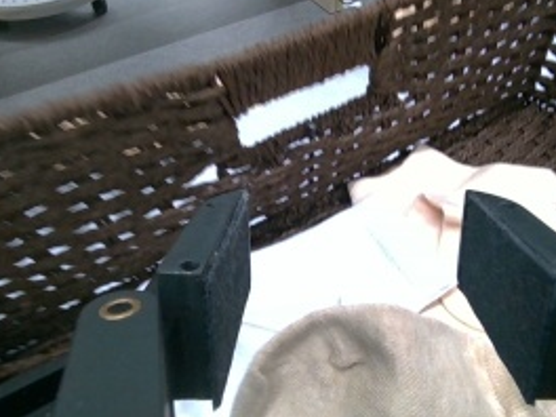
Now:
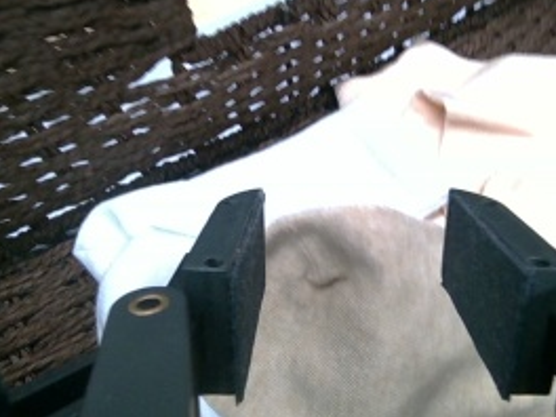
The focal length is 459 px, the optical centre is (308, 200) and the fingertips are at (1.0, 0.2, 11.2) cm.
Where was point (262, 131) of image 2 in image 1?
[284, 221]
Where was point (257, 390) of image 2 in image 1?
out of view
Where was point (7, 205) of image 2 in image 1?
[68, 282]
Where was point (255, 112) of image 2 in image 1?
[280, 205]
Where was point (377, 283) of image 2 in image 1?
[389, 369]
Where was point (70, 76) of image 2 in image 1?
[138, 181]
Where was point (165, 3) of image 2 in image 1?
[219, 125]
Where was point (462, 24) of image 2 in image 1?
[457, 131]
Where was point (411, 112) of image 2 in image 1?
[414, 212]
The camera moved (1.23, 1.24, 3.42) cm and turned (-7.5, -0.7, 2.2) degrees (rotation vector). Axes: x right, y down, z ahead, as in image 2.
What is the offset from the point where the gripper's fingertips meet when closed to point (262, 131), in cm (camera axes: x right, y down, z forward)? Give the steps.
Same point in image 1: (284, 221)
Lens distortion: small
With the camera's turn undone = (284, 221) rotated by (7.5, 0.7, -2.2) degrees = (289, 162)
Disparity in y = 162 - 131 = 31 px
Pixels from centre = 162 - 200 = -38 px
Depth = (focal length * move down - pixels from centre * move ahead) / disparity = (459 * 1.24 - (-38) * 3.42) / 31 = (569.16 - (-129.96)) / 31 = 699.12 / 31 = 22.6 cm
Right of the camera = (x - centre x) * depth / focal length = (262 - 308) * 22.6 / 459 = -2.3 cm
Down from the camera = (y - centre y) * depth / focal length = (131 - 200) * 22.6 / 459 = -3.4 cm
From the fingertips = (right, down, depth) - fingertips = (-2.3, -3.4, 22.6) - (1.0, 0.2, 11.2) = (-3.3, -3.6, 11.4) cm
Would the fingertips close on that exact spot? no
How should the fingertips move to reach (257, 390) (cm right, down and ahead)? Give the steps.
Same point in image 1: out of view, so can't triangulate
Estimated depth ~ 13.3 cm
Right of the camera = (x - centre x) * depth / focal length = (257 - 308) * 13.3 / 459 = -1.5 cm
Down from the camera = (y - centre y) * depth / focal length = (390 - 200) * 13.3 / 459 = 5.5 cm
From the fingertips = (right, down, depth) - fingertips = (-1.5, 5.5, 13.3) - (1.0, 0.2, 11.2) = (-2.5, 5.3, 2.1) cm
Would the fingertips close on that exact spot? no
